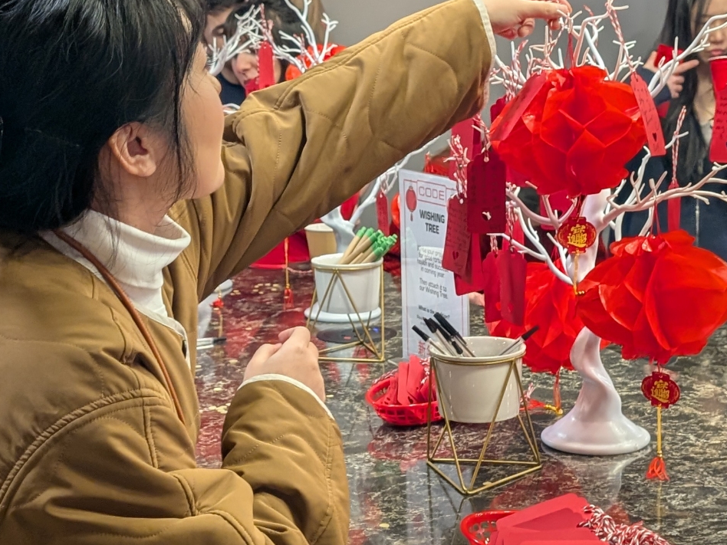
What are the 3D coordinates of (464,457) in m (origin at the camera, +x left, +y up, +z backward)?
(-0.13, -0.24, -1.24)

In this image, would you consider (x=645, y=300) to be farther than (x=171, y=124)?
Yes

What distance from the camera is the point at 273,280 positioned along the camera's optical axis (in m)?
2.37

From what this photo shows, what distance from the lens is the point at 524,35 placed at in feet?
3.79

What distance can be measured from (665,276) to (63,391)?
70cm

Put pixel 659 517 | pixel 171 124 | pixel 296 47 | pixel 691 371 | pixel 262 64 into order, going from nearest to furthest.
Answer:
pixel 171 124 < pixel 659 517 < pixel 691 371 < pixel 262 64 < pixel 296 47

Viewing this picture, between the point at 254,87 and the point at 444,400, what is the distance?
65.0 inches

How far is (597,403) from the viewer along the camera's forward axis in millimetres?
1252

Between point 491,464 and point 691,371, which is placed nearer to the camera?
point 491,464

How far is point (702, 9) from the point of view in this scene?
2716 millimetres

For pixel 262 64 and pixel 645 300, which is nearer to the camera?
pixel 645 300

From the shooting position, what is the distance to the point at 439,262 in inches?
59.1

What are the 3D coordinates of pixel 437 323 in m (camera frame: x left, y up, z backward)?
(-0.10, -0.07, -1.28)

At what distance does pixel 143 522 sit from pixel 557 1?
0.80 metres

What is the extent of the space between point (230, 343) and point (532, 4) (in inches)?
37.8

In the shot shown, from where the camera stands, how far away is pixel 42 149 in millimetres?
687

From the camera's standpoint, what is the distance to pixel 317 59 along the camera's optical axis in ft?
6.89

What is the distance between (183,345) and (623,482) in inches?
23.5

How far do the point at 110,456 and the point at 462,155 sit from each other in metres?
0.71

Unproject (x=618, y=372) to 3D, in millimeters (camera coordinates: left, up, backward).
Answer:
(-436, -170, -1595)

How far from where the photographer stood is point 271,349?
94 cm

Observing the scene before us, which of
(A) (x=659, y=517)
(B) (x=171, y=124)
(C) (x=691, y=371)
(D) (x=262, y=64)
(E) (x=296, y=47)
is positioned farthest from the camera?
(E) (x=296, y=47)

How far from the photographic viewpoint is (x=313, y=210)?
1117 mm
